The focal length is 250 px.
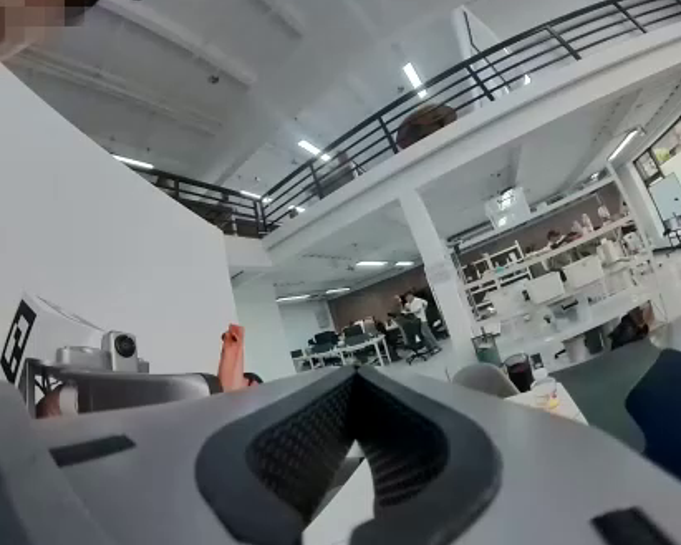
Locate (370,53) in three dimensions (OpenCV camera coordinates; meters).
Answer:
(0.440, -3.699, 3.309)

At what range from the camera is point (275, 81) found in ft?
11.98

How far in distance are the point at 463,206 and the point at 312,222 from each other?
2.76m

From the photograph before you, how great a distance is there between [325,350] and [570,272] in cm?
604.7

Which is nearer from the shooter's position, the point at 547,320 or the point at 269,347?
the point at 547,320

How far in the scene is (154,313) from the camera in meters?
1.05

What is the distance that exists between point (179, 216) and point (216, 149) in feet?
14.87

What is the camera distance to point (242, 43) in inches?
114.07

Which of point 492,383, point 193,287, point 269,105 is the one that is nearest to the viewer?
point 492,383

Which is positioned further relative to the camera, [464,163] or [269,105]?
[269,105]

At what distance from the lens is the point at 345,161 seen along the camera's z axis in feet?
11.42

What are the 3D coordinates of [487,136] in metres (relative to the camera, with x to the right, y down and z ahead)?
(1.493, -1.372, 2.064)

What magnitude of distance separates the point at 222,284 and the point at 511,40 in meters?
3.98

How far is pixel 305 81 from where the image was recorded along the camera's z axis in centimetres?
369.8

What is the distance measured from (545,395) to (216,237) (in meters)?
1.84

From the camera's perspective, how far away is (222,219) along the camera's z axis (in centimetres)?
384.8

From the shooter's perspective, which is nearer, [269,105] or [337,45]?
[337,45]

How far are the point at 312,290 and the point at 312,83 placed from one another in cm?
479.7

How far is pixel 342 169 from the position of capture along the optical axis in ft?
12.07

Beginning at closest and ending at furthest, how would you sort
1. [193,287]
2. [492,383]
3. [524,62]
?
[492,383] < [193,287] < [524,62]

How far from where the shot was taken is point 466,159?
221.9 cm

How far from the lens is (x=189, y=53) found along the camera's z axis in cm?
281.2

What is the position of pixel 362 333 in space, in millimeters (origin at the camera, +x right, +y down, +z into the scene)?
(545, 1600, 6430)
